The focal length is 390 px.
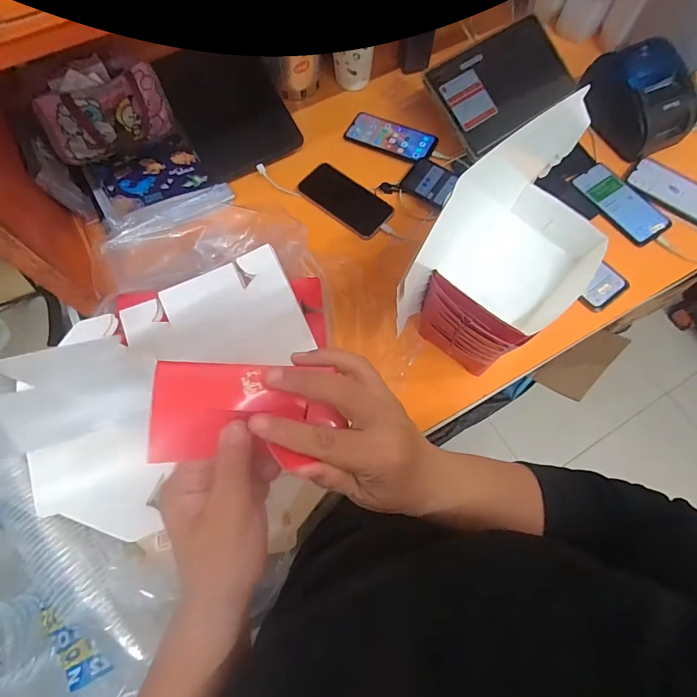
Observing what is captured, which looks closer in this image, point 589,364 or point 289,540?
point 289,540

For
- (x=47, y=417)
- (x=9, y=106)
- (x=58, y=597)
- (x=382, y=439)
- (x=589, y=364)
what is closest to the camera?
(x=382, y=439)

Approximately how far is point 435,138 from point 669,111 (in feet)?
1.270

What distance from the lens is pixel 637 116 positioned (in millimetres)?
663

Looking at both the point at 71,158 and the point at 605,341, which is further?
the point at 605,341

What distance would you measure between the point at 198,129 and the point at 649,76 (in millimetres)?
774

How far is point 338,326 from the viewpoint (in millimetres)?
592

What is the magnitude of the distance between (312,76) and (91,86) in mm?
390

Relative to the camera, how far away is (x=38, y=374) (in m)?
0.486

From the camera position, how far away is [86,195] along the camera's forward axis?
2.140ft

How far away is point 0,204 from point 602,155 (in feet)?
3.367

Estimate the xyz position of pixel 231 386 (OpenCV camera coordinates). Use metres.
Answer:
(-0.072, 0.023, 0.243)

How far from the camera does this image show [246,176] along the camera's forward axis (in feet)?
2.238

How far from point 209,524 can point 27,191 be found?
71.3 centimetres

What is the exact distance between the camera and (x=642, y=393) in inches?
55.60

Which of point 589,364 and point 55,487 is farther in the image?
point 589,364

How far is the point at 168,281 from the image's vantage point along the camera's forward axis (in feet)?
1.822

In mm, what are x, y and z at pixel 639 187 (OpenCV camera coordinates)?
(506, -280, 684)

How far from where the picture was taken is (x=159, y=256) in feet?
1.879

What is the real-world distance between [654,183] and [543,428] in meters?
1.127

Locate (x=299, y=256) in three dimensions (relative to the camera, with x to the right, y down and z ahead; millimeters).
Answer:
(-72, -136, 579)

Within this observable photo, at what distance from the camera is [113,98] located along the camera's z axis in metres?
0.595

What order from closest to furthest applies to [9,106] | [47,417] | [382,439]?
[382,439] < [47,417] < [9,106]
